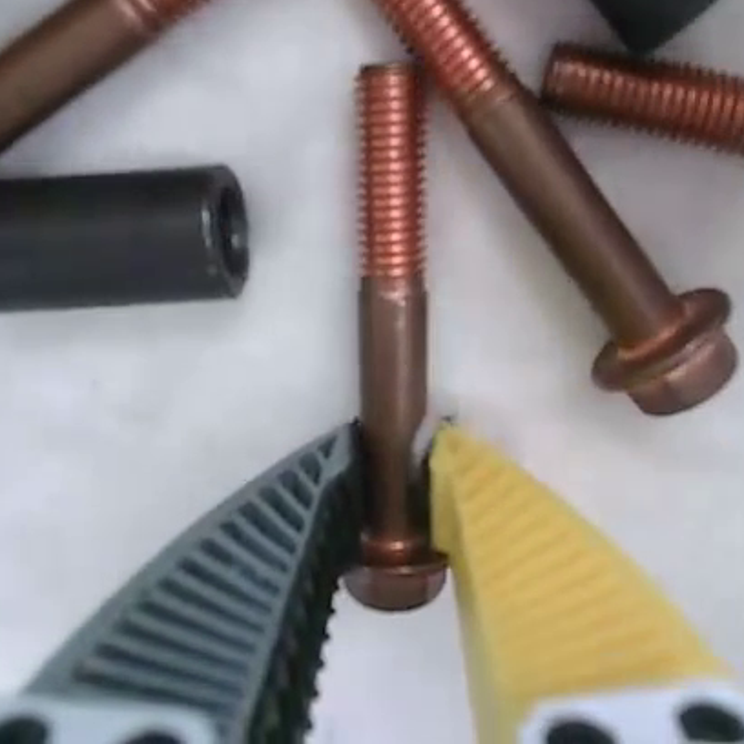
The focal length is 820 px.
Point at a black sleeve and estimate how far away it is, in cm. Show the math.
Pixel: (93, 236)
Edges: (92, 176), (100, 305)
Span in the image = sqrt((100 - 92)**2 + (305 - 176)**2) = 129 px
True span ~ 1.7 cm
Distance from the camera = focal length * true span / span in the image = 820 * 1.7 / 129 = 10.8 cm
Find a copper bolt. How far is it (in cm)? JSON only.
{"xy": [389, 307], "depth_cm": 11.2}
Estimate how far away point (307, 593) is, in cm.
9.7
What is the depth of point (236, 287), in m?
0.109
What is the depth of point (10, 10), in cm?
11.0
